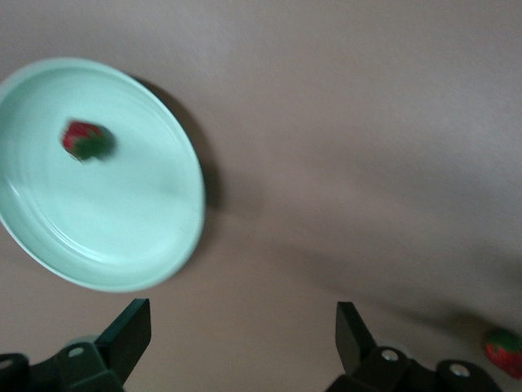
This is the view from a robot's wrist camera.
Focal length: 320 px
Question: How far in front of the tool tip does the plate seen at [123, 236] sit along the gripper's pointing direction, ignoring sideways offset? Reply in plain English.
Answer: Around 135 millimeters to go.

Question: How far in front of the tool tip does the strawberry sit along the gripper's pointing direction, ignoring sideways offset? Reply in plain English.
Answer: Around 103 millimeters to go.

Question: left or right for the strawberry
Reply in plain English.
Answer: Right, I think.

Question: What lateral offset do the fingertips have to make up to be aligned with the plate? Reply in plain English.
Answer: Best guess: 122 millimeters left.

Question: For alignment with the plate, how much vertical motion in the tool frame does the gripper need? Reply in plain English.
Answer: Roughly 16 millimeters up.

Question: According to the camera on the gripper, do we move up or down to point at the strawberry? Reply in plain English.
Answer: The gripper should go down.

